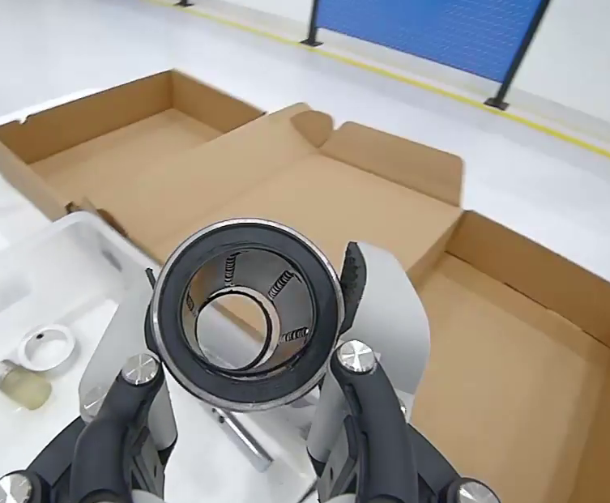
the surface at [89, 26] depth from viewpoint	2.872m
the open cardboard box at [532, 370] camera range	0.406m
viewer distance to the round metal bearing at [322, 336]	0.104m
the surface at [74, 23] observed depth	2.892m
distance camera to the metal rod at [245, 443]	0.305m
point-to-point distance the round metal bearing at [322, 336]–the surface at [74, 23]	3.776m
